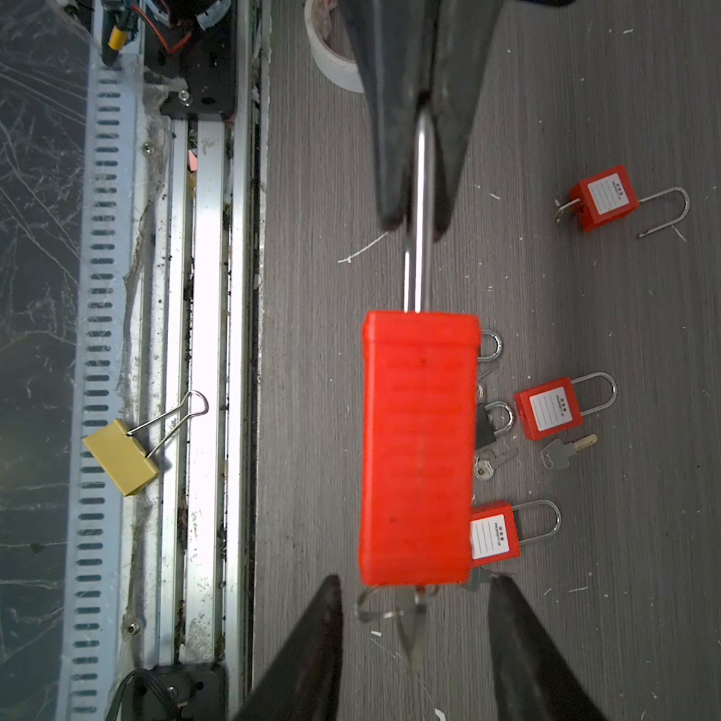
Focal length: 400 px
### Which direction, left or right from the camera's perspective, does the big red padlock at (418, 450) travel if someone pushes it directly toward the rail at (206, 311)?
left

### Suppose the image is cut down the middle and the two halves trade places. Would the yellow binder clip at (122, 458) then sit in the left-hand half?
no

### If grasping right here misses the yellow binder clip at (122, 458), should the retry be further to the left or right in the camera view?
left

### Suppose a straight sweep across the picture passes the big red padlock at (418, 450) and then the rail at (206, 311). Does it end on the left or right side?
left

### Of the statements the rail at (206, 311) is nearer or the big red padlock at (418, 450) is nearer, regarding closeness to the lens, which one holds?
the big red padlock is nearer

